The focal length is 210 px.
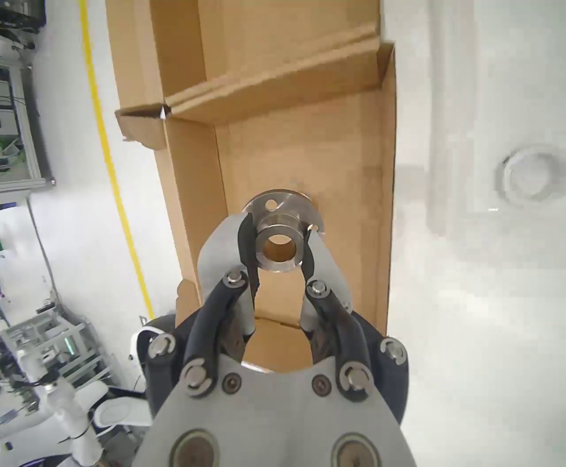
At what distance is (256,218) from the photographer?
13.1 cm

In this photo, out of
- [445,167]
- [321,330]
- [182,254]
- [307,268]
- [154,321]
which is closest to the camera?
[321,330]

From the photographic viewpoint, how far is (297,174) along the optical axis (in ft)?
0.805

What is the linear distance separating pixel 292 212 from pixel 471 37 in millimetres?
210

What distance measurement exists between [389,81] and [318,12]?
0.405ft

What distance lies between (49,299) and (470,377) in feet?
16.205

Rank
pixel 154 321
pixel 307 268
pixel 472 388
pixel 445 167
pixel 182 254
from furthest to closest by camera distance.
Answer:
1. pixel 154 321
2. pixel 182 254
3. pixel 472 388
4. pixel 445 167
5. pixel 307 268

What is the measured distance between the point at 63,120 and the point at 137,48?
2.320 m

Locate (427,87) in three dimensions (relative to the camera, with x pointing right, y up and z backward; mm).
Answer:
(131, 129, -172)

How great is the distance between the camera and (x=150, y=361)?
0.219ft

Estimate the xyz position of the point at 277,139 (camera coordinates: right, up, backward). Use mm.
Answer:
(2, 113, -244)

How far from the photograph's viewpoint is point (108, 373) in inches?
113.67

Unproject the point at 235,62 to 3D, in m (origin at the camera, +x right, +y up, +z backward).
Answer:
(-0.049, 0.208, -0.243)

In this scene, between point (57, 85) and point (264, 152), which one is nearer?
point (264, 152)

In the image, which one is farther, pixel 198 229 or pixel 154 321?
pixel 154 321

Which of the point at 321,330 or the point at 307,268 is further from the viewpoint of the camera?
the point at 307,268

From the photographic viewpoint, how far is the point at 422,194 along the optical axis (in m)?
0.197

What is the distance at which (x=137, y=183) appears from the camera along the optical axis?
1.467m

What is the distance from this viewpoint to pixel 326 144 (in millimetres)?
222

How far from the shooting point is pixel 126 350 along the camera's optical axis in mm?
2390

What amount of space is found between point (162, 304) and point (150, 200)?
35.37 inches

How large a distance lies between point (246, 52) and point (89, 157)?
2.081 m

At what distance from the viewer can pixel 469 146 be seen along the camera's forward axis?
0.171 metres
